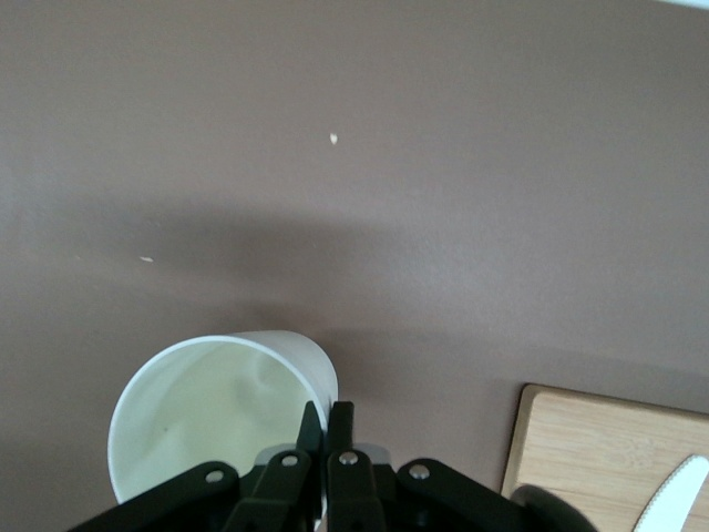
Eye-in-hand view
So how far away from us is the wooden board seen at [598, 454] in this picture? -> 23.6 cm
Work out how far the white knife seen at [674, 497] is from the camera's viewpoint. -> 23.6 cm
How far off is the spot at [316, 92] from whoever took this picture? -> 24.2 cm
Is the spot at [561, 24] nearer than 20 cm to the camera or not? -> no
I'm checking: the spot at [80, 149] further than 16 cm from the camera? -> yes
